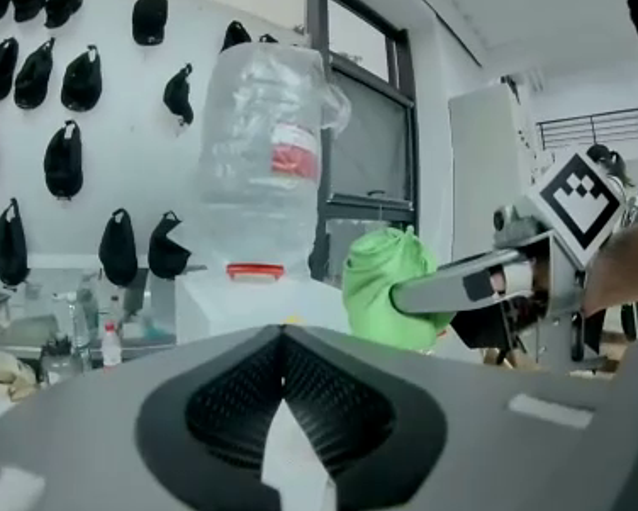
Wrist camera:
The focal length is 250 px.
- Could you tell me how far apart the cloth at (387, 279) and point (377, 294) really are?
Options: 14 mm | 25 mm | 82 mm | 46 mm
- 14 mm
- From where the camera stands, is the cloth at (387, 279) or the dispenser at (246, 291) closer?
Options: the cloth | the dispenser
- the cloth
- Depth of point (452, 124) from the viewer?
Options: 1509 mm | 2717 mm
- 1509 mm
